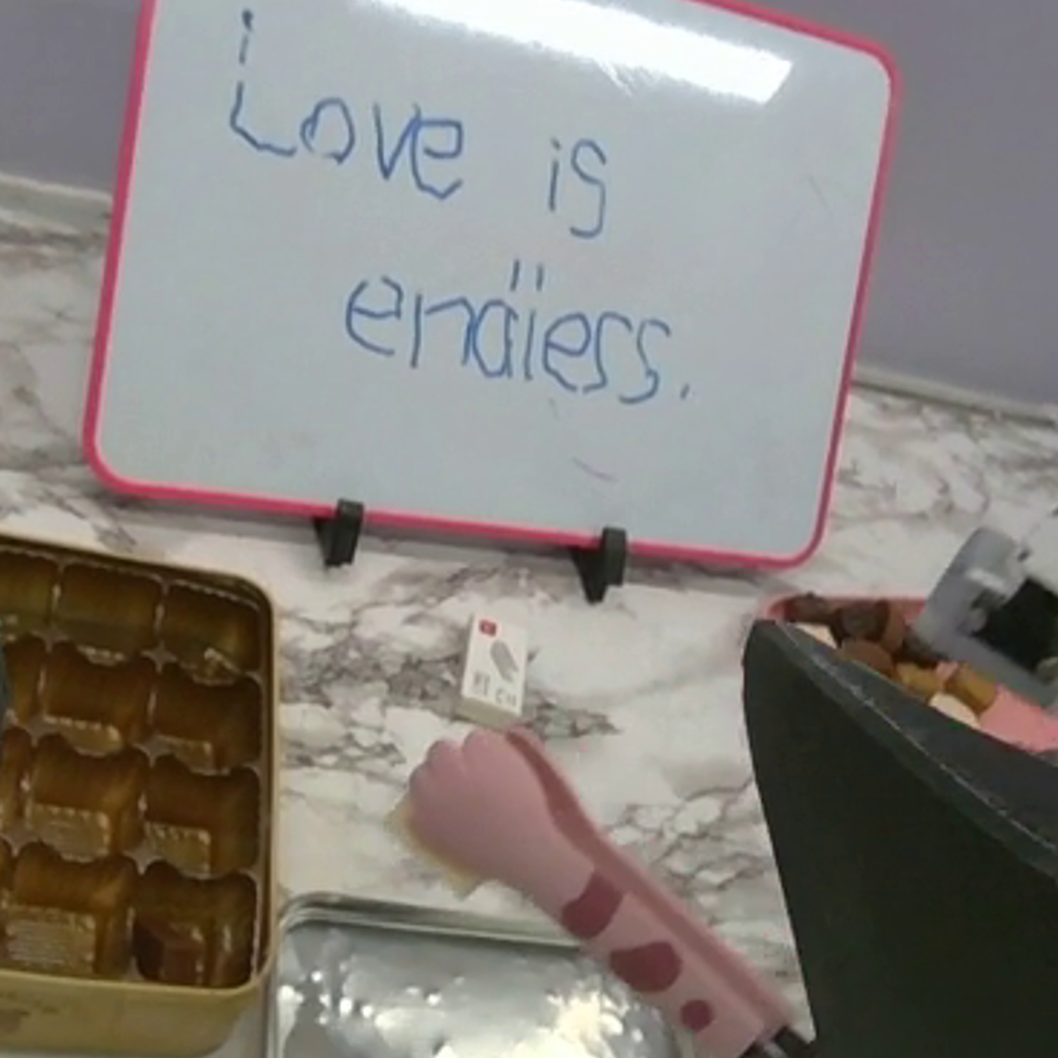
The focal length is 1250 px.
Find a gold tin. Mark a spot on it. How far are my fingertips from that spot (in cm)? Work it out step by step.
Where the fingertips would meet: pixel (368, 649), depth ≈ 14.9 cm
Gold tin: pixel (108, 938), depth ≈ 43.4 cm
Ahead = object depth − fingertip depth = 43.4 − 14.9 = 28.5 cm
Right of the fingertips ≈ -10.5 cm
Down from the fingertips ≈ 13.7 cm
Total distance = √(ahead² + right² + down²) = √(28.5² + (-10.5)² + 13.7²) = 33.3 cm
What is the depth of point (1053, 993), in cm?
7.8
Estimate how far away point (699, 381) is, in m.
0.69
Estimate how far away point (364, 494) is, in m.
0.63
